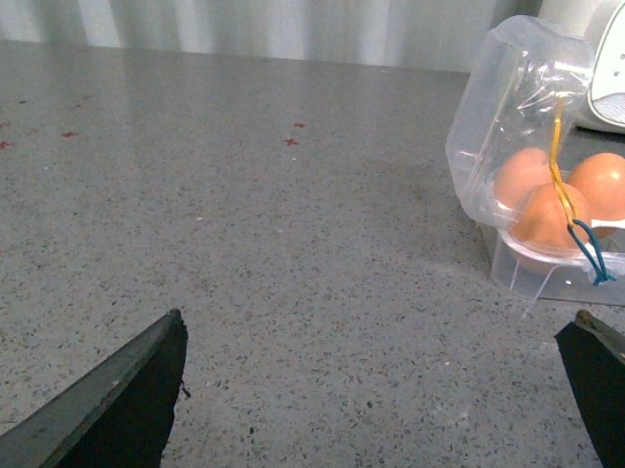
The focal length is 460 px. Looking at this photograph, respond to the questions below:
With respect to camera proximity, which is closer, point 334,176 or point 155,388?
point 155,388

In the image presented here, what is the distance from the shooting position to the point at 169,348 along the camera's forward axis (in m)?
0.092

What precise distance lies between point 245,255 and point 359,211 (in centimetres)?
9.5

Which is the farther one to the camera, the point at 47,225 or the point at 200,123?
the point at 200,123

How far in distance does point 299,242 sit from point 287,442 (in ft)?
0.458

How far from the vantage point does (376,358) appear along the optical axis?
0.719 ft

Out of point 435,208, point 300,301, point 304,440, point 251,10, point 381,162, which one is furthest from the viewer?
point 251,10

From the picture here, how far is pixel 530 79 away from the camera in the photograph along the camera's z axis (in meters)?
0.191

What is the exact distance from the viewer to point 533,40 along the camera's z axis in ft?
0.649

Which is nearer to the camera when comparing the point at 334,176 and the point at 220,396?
the point at 220,396

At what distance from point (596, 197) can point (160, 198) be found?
0.291m

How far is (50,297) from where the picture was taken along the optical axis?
0.249m

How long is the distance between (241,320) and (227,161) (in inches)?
7.75

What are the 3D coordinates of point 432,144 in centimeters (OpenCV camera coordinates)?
(11.8, -8.9, 44.8)

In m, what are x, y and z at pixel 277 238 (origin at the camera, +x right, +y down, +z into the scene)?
(-0.022, 0.003, 0.302)

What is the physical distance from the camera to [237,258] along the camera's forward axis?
28.2 centimetres

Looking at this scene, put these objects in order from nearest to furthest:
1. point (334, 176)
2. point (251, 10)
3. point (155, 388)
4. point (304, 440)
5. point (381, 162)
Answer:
1. point (155, 388)
2. point (304, 440)
3. point (334, 176)
4. point (381, 162)
5. point (251, 10)

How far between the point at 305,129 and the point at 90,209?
22.6 centimetres

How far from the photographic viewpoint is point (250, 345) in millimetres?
224

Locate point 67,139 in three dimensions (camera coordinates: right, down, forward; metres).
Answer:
(-0.225, -0.087, 0.428)

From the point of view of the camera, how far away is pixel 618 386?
0.265 feet

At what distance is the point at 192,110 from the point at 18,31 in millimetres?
477

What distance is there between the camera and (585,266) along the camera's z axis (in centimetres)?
23.1
